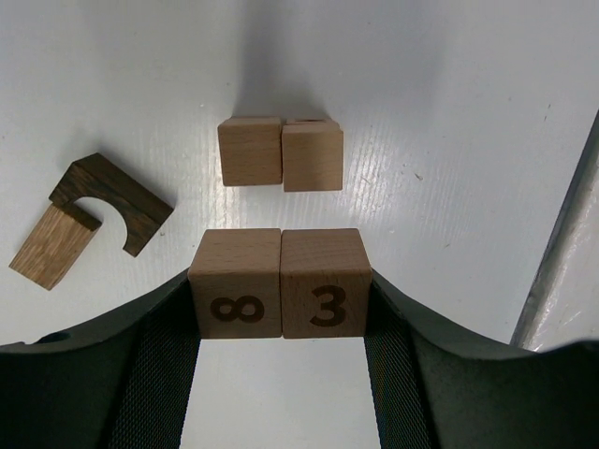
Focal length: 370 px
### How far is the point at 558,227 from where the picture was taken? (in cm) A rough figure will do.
26 cm

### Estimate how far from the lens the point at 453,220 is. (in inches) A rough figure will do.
10 in

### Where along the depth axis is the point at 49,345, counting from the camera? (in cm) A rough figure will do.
7 cm

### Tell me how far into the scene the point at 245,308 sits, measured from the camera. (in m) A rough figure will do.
0.12 m

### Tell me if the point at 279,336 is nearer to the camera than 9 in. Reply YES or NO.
YES

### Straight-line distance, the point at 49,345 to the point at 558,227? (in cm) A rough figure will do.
31 cm

